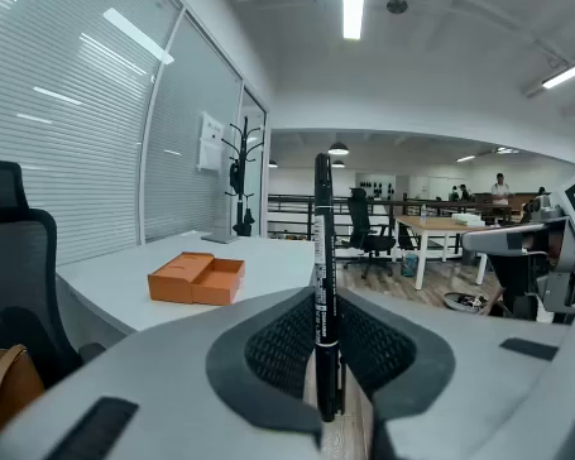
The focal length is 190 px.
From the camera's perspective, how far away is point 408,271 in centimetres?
232.9

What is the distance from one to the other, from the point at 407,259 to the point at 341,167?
2.841m

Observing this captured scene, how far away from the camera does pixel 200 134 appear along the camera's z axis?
1.455 meters

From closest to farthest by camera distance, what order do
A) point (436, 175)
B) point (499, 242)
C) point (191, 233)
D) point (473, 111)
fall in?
point (499, 242), point (191, 233), point (473, 111), point (436, 175)

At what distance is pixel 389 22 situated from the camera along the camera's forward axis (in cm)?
172.2

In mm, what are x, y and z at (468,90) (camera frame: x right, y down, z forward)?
(3124, -2384, 1856)

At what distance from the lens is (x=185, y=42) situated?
968mm

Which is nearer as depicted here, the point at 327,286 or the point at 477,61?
the point at 327,286

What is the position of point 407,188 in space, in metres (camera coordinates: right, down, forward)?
(2.903, -0.937, 3.981)

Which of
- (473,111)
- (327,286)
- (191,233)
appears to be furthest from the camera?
(473,111)

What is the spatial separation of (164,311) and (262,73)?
3.033m

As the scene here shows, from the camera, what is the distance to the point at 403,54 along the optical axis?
205.1 cm

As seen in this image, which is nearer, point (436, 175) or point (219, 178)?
point (219, 178)

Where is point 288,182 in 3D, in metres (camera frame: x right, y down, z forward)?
(0.013, -1.227, 4.893)

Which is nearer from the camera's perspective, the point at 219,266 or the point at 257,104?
the point at 219,266

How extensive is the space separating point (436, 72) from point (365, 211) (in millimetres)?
2864

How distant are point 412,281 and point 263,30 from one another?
4.141m

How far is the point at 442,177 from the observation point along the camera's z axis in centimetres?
364.8

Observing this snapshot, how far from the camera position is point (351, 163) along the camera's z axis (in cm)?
427.4

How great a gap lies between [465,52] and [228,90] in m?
4.160

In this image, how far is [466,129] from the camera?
206.4 centimetres

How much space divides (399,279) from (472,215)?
126.7cm

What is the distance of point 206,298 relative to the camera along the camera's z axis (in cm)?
58.0
